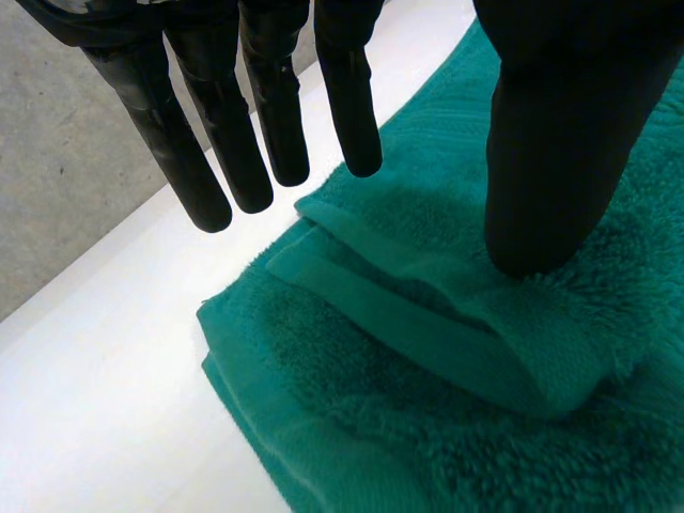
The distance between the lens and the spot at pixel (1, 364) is 17.8 inches.
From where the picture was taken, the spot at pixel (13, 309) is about 22.8 inches away.
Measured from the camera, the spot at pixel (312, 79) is 24.6 inches away.
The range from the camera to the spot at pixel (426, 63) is 19.5 inches.
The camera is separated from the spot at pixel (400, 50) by 21.9 inches.
